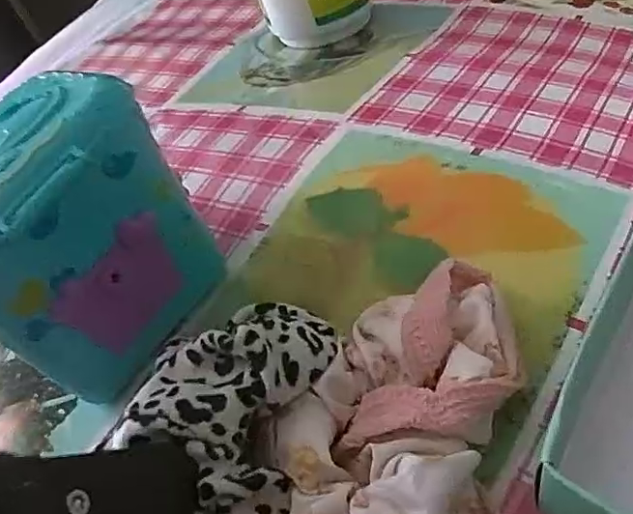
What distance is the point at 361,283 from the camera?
187 mm

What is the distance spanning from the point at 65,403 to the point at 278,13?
0.216 meters

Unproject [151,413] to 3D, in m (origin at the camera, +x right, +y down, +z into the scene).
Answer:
(-0.037, 0.033, 0.125)

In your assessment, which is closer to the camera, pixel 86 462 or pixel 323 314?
pixel 86 462

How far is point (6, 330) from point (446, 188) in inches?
5.81

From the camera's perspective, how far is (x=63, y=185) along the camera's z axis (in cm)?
14.2

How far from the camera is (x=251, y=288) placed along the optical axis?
7.96 inches

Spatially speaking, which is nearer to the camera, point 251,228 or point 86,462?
point 86,462

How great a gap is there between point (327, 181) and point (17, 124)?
4.52 inches

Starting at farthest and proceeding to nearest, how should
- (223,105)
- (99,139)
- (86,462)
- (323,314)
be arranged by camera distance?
(223,105)
(323,314)
(99,139)
(86,462)

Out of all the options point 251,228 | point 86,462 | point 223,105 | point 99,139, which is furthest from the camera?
point 223,105

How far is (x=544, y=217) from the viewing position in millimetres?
183

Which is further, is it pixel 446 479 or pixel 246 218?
pixel 246 218

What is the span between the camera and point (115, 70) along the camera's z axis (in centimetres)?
36.9

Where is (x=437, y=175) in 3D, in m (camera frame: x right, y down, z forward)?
(0.042, -0.030, 0.210)

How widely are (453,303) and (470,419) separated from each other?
0.114 feet

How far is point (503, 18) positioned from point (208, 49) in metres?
0.169

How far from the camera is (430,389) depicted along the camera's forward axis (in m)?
0.134

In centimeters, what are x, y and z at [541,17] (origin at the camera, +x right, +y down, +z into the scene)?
(10.9, -13.2, 27.8)

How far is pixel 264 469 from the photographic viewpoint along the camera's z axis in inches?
4.97

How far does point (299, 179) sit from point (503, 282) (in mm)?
95

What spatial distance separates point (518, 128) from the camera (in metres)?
0.219

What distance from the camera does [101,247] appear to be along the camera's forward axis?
16.2 cm
